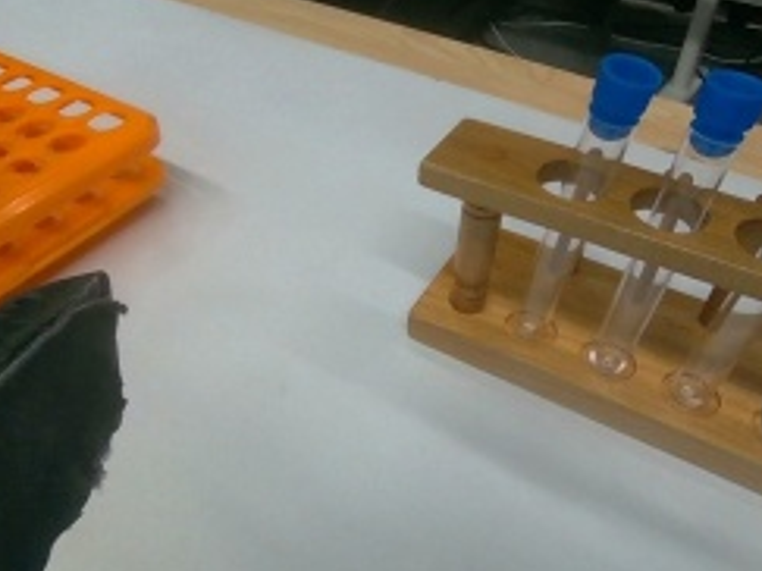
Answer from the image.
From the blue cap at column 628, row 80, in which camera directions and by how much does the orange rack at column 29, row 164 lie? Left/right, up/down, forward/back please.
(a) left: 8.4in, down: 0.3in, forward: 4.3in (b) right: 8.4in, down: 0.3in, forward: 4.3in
(a)
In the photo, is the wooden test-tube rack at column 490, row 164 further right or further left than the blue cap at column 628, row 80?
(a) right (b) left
(b)
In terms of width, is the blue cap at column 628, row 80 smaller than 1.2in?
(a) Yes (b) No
(a)
